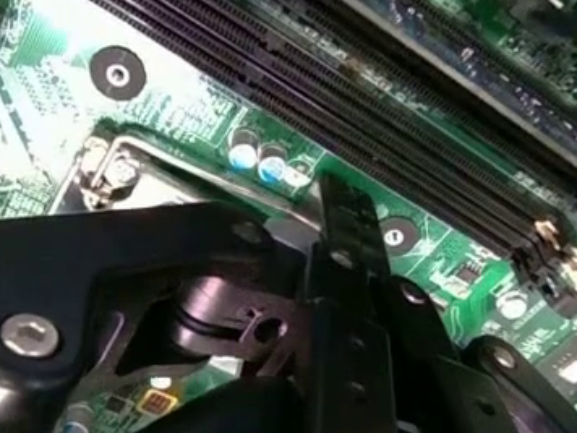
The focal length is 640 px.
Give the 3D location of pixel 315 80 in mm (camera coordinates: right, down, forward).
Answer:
(5, -28, 134)

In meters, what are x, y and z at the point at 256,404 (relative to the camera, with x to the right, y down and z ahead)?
(-0.004, 0.024, 0.081)

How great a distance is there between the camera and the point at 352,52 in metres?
0.133

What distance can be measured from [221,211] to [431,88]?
0.169ft

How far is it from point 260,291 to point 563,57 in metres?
0.080

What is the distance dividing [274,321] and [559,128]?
0.206 ft

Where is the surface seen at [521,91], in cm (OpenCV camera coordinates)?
(4.4, -2.3, 12.2)

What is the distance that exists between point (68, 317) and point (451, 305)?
119mm

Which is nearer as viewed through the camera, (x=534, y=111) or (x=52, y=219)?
(x=52, y=219)

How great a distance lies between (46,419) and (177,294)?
0.042 meters

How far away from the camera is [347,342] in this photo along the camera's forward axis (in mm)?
92

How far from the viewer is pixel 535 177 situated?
146mm

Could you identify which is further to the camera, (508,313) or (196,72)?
(508,313)

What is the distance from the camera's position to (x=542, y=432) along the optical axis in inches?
4.18

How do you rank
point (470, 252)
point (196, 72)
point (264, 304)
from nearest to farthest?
1. point (264, 304)
2. point (196, 72)
3. point (470, 252)

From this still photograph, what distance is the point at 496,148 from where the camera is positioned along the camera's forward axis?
0.141 metres

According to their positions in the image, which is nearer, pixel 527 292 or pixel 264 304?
pixel 264 304

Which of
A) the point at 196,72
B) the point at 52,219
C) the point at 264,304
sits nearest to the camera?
the point at 52,219

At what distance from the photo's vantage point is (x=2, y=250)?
0.262 ft

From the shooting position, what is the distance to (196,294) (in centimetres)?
10.9

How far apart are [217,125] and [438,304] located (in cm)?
7.5

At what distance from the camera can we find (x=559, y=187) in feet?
0.476

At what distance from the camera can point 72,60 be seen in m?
0.137
